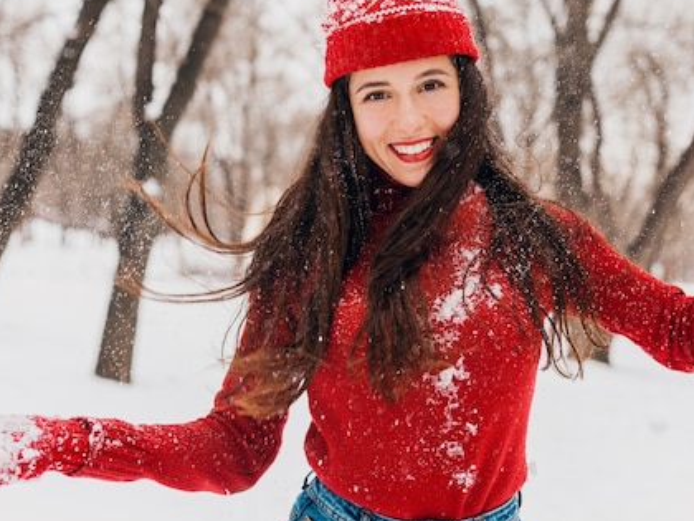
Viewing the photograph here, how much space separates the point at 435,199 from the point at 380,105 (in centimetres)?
23

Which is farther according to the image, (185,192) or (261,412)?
(185,192)

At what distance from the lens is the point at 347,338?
5.30 feet

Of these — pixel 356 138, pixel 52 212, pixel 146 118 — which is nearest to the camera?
pixel 356 138

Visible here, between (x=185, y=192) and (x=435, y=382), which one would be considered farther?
(x=185, y=192)

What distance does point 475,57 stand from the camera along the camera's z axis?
1.75 metres

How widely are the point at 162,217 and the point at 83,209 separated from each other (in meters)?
11.9

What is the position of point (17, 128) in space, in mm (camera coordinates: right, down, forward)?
(-7472, -3013, 18515)

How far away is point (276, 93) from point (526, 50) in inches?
499

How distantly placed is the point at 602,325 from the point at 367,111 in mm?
644

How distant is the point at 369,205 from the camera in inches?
70.0

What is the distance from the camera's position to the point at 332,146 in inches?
71.1

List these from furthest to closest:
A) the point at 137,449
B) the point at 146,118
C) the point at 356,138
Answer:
the point at 146,118
the point at 356,138
the point at 137,449

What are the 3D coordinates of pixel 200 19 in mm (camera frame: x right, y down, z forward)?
(-1314, -2172, 7196)

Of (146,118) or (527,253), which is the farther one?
(146,118)

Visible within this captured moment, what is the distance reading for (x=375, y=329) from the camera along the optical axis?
1.56 m

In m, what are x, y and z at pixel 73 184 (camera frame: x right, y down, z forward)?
(-4.30, -1.21, 12.85)

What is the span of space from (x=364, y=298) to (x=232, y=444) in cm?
39

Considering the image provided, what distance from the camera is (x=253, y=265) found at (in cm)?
182

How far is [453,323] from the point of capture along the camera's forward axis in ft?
5.05

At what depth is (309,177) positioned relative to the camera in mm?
1852

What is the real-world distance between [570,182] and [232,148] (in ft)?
53.1

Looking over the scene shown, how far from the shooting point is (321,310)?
1.64 m
